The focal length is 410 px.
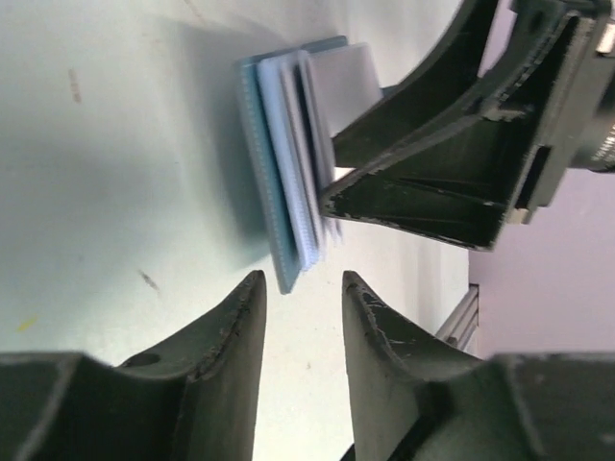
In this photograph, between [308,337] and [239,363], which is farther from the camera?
[308,337]

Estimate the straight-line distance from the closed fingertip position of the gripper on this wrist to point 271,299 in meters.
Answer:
0.078

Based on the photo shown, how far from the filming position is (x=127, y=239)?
0.148m

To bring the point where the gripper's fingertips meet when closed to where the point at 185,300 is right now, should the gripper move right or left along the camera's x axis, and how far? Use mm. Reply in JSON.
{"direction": "left", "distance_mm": 49}

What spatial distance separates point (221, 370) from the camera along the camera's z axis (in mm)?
81

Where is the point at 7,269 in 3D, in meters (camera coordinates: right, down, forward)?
(-0.085, 0.011, 0.116)

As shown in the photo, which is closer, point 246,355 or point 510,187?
point 246,355

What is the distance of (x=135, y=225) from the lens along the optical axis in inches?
5.94

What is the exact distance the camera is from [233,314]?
0.332 ft

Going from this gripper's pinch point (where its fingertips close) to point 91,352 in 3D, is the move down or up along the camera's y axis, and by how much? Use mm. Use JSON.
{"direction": "down", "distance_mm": 23}

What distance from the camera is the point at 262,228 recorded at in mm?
215

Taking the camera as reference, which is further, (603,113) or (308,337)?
(308,337)

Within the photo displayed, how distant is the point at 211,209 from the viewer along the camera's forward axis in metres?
0.183

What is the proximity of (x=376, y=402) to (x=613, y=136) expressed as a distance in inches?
6.44

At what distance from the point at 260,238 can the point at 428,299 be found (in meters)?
0.319

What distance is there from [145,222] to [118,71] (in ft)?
0.177

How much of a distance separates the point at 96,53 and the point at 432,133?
0.418ft

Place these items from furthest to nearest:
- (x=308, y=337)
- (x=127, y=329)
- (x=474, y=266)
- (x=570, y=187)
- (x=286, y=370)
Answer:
(x=474, y=266) → (x=570, y=187) → (x=308, y=337) → (x=286, y=370) → (x=127, y=329)

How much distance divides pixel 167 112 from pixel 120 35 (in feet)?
0.100

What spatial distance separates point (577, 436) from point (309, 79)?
189 millimetres

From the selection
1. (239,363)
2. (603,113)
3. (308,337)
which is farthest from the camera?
(308,337)

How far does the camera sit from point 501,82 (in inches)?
5.93

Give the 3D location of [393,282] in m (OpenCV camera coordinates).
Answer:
(0.080, 0.049, 0.382)

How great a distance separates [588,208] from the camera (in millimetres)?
644

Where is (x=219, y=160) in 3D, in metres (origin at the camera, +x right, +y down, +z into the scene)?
(-0.040, -0.032, 0.187)

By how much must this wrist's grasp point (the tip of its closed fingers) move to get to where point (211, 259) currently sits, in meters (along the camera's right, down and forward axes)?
(-0.041, -0.005, 0.034)

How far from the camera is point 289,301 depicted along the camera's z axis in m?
0.237
